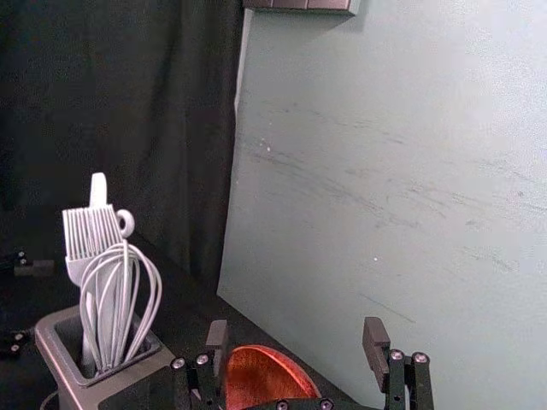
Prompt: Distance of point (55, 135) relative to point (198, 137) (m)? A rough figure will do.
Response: 0.30

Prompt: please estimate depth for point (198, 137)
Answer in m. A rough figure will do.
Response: 0.83

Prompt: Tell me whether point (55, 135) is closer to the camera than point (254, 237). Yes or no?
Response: yes

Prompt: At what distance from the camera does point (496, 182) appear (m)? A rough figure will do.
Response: 0.52

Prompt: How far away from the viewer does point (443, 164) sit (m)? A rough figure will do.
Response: 0.57

